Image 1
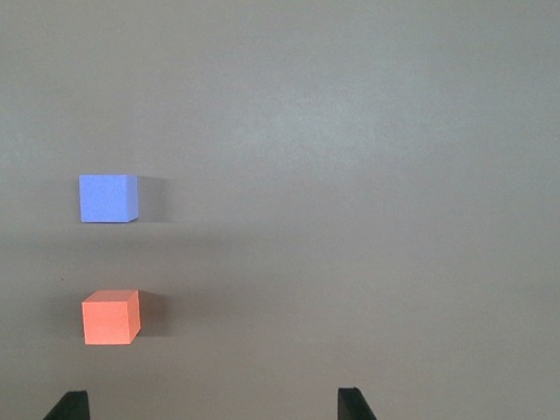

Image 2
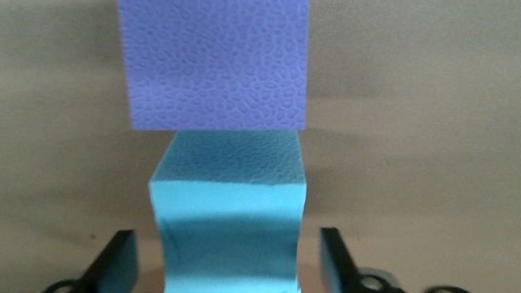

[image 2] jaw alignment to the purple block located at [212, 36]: 0.2 centimetres to the left, then 8.7 centimetres up.
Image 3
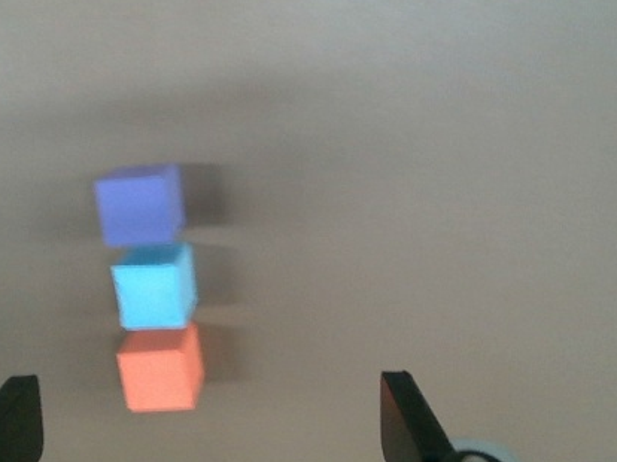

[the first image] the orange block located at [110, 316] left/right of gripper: Left.
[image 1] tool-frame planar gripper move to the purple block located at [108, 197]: 15.5 centimetres to the left, then 7.4 centimetres up.
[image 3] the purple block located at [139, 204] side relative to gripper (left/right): Left.
